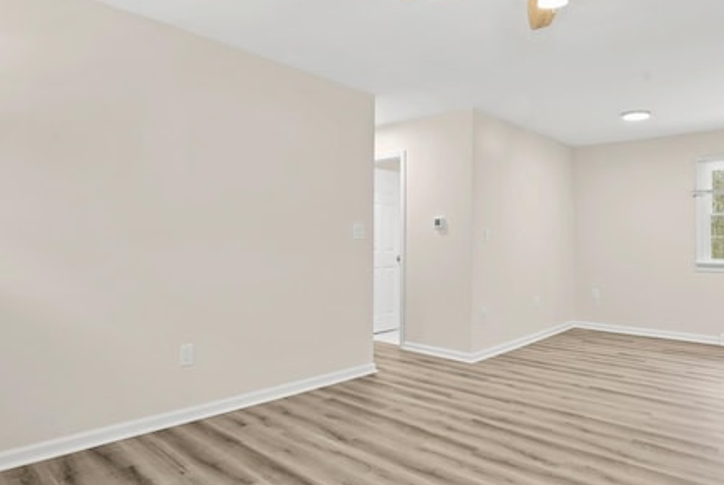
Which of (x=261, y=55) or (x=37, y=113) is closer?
(x=37, y=113)

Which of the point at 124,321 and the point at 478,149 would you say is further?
the point at 478,149

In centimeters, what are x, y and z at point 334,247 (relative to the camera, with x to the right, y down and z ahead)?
(-21, 4, 395)

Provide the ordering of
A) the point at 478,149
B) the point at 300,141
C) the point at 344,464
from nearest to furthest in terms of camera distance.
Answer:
the point at 344,464 < the point at 300,141 < the point at 478,149

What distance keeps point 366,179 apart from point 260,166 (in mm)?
1052

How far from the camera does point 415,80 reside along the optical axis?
12.7ft

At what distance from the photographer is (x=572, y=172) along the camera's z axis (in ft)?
21.5

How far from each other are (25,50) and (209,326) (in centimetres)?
178

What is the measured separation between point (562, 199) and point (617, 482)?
455 cm

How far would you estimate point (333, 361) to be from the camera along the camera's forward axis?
3.95 meters

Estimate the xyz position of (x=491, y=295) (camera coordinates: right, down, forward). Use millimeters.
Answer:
(1281, 518, 4913)

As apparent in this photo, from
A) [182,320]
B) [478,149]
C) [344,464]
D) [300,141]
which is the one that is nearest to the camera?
[344,464]

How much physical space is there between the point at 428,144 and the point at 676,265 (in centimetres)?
329

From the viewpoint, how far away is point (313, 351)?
380cm

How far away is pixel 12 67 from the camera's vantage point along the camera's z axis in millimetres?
2432

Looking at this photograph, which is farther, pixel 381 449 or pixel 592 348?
pixel 592 348

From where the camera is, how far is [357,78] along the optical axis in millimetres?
3837

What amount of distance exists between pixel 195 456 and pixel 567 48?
3.26 m

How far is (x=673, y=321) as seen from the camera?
5.75 meters

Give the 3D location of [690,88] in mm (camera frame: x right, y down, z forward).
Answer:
(2656, -1246, 3994)

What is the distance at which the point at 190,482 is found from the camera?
230cm

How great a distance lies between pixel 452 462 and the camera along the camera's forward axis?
2503 millimetres

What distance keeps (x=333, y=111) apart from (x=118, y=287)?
2.06 meters
